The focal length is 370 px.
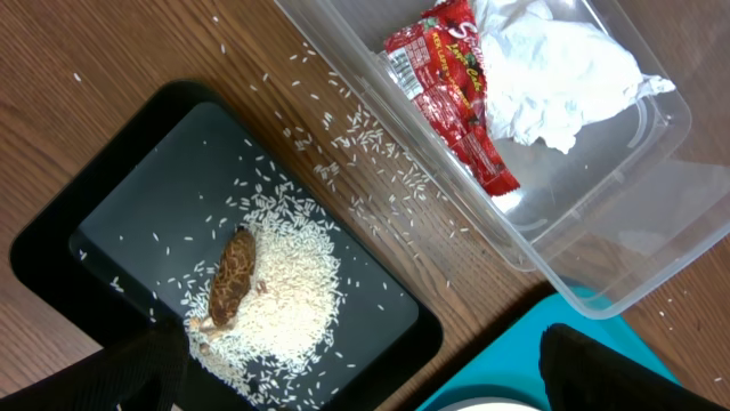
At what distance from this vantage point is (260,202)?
0.290 metres

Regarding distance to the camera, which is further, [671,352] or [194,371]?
[671,352]

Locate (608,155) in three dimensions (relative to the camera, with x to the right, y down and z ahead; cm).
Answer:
(20.1, -4.3, 30.6)

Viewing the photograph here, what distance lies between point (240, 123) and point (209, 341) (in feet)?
0.591

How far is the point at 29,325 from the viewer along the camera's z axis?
0.970ft

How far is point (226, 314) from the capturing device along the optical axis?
0.276m

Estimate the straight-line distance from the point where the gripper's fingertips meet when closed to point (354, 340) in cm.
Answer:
23.6

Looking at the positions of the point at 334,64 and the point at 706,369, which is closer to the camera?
the point at 334,64

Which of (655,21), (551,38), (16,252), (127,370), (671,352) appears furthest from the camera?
(671,352)

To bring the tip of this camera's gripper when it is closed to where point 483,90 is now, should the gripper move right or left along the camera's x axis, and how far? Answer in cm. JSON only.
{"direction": "right", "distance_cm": 7.9}

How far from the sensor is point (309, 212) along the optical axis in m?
0.295

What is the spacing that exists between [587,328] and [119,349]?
1.210 ft

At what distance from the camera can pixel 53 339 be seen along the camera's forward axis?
0.299m

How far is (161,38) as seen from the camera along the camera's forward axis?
0.876ft

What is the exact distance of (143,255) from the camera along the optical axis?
290 mm

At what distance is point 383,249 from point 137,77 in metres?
0.228

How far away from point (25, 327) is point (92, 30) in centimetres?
23.9

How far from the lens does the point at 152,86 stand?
27.2 centimetres

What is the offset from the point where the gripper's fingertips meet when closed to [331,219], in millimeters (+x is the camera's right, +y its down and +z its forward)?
(-28, -24, 203)

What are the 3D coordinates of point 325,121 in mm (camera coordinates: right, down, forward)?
(-32, -66, 287)

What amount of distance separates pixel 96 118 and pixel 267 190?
0.135 m

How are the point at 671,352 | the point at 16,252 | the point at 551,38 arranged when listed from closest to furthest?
the point at 551,38 → the point at 16,252 → the point at 671,352

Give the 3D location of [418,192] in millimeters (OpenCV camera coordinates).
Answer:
(41, -12, 302)

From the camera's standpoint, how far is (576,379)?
0.080 metres

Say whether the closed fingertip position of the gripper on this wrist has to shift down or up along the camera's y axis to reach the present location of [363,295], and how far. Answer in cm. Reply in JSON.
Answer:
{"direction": "down", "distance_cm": 4.0}

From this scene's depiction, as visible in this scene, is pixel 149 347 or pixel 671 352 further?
pixel 671 352

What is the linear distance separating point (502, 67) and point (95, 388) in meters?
0.256
